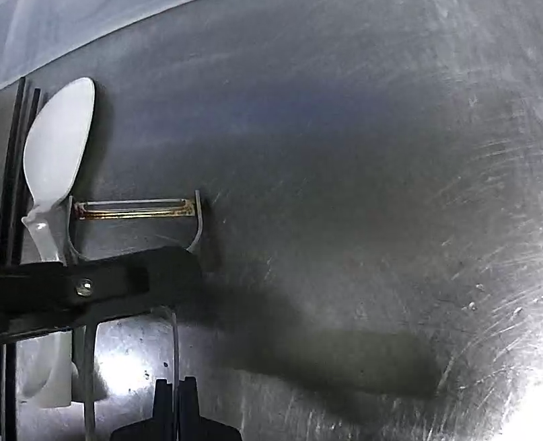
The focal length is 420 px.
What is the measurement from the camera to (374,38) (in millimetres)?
144

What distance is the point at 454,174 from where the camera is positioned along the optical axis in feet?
0.415

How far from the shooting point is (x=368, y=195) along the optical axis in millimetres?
138

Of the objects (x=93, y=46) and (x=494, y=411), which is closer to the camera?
(x=494, y=411)

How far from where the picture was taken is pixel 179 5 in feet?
0.626

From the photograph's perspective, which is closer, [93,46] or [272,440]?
[272,440]

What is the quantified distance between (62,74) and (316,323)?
21.3cm

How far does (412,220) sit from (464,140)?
0.109 ft

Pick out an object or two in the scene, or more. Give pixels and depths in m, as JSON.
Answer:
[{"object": "white plastic spoon", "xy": [56, 157], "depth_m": 0.204}]

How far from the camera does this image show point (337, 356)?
13.2 centimetres

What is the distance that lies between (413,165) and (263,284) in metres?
0.068

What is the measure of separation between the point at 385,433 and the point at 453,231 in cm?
6.7

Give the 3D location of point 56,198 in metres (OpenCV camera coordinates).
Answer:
(-0.110, -0.014, 0.193)

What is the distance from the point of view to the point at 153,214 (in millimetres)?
175

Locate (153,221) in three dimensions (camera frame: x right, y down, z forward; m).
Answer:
(-0.051, 0.000, 0.174)

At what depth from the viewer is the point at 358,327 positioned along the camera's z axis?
0.131 metres

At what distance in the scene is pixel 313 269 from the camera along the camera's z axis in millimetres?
141
